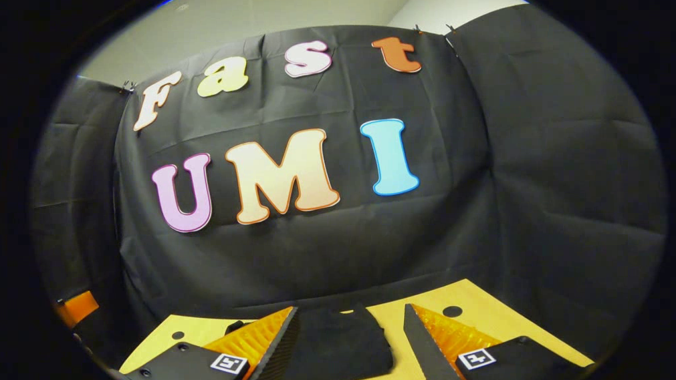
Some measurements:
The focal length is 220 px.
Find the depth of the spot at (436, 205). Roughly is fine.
30 inches
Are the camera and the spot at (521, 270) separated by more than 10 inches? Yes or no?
Yes
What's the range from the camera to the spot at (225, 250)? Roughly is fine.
27 inches
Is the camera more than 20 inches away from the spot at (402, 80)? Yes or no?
Yes
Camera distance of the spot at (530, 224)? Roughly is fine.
24 inches
